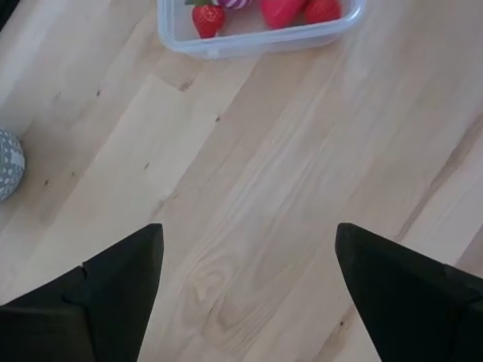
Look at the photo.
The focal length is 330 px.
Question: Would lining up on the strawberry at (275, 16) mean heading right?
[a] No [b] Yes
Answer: b

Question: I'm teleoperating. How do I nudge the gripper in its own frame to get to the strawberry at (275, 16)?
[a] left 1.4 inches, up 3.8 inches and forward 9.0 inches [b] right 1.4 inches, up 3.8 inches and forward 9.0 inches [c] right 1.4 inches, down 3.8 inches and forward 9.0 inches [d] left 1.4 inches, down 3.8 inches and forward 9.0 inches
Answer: b

